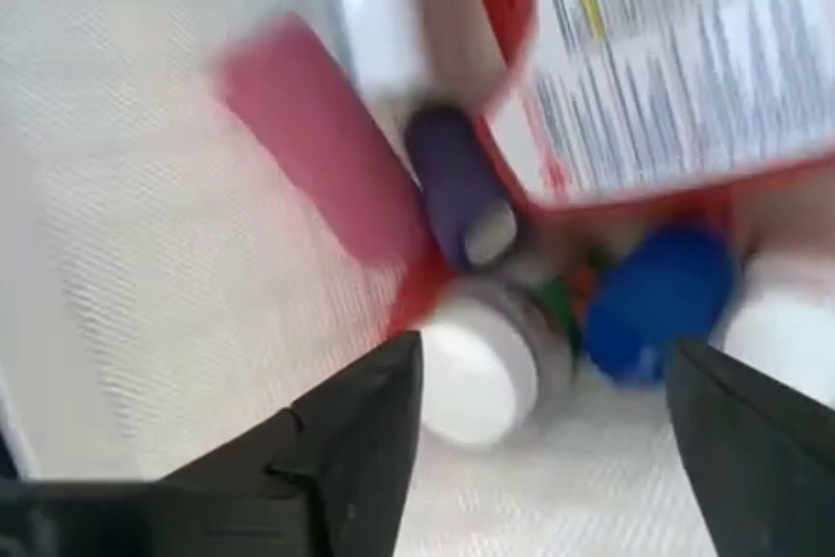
Measured horizontally, which side edge of the photo is a longer distance from the blue cap @ (664, 299): left or right? -> Left
Which half of the photo should I crop off to remove the blue cap @ (664, 299), right or left? -> Right
